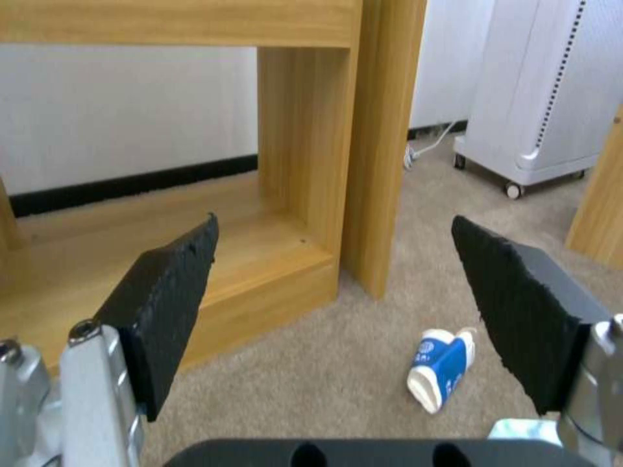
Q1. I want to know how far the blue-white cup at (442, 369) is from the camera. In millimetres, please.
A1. 510 mm

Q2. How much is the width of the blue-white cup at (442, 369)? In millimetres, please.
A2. 87 mm

